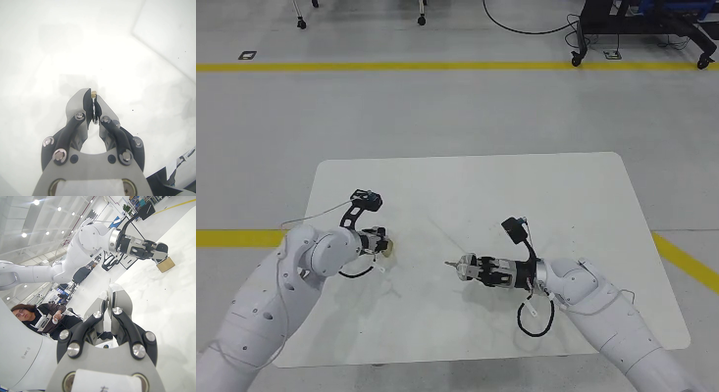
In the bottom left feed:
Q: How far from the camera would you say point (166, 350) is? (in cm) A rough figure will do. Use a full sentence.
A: As far as I can tell, point (166, 350) is 16 centimetres from the camera.
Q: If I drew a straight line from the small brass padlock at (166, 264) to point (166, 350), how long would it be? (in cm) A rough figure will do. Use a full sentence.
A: Measured point to point, the small brass padlock at (166, 264) and point (166, 350) are 24 centimetres apart.
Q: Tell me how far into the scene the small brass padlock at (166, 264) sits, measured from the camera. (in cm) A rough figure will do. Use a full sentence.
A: The camera's distance to the small brass padlock at (166, 264) comes out to 26 centimetres.
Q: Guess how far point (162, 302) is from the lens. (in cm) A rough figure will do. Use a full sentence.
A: In this image, the depth of point (162, 302) is roughly 23 centimetres.
